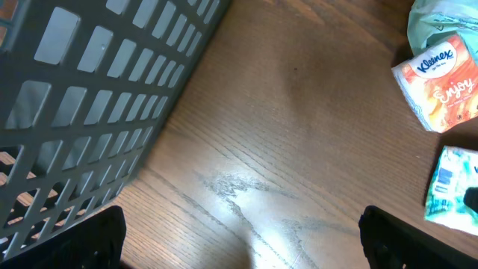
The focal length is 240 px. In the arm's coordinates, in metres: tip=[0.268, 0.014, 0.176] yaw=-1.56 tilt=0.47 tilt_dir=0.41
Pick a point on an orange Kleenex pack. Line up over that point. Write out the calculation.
Orange Kleenex pack: at (444, 89)
Where the gripper would land: (270, 160)
Error right in the picture ≈ 0.153 m
Error up in the picture ≈ 0.072 m
Picture right, in the arm's axes = (cos(yaw), sin(yaw)) = (cos(-1.56), sin(-1.56)) = (0.011, -1.000)
Picture up, in the arm's axes = (-sin(yaw), cos(yaw)) = (1.000, 0.011)
Move = error right * picture right + error up * picture up = 0.153 * (0.011, -1.000) + 0.072 * (1.000, 0.011) = (0.074, -0.152) m
New position = tip + move = (0.268, 0.014) + (0.074, -0.152) = (0.342, -0.138) m
Distance to move = sqrt(0.074^2 + (-0.152)^2) = 0.169 m
Lined up before moving (within 0.02 m)? 0.169 >= 0.02, so no
